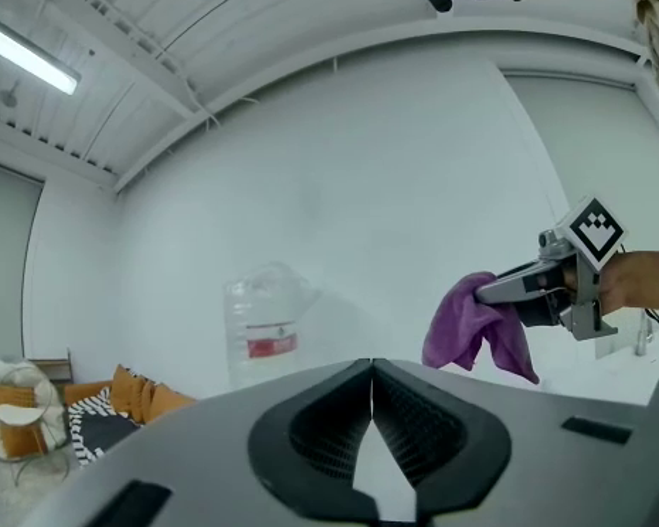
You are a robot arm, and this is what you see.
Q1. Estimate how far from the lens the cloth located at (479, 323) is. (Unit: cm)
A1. 20.1 centimetres

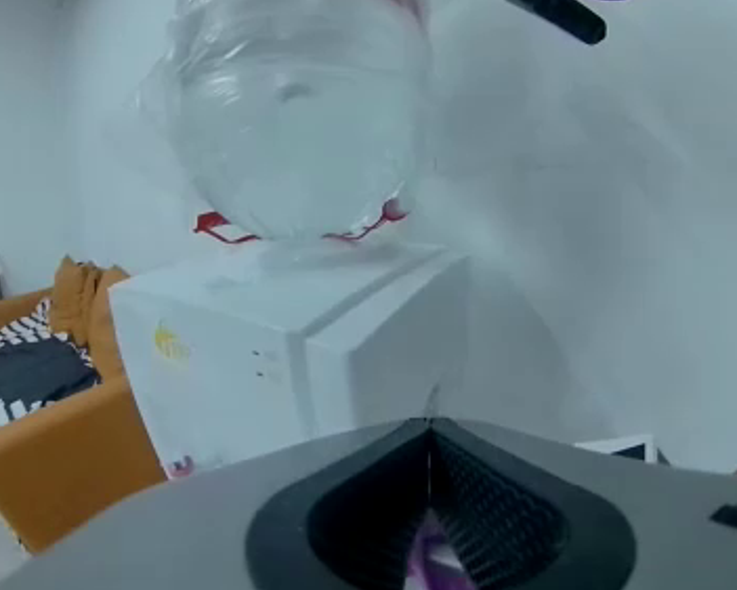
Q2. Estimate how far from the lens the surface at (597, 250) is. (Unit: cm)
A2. 35.4 centimetres

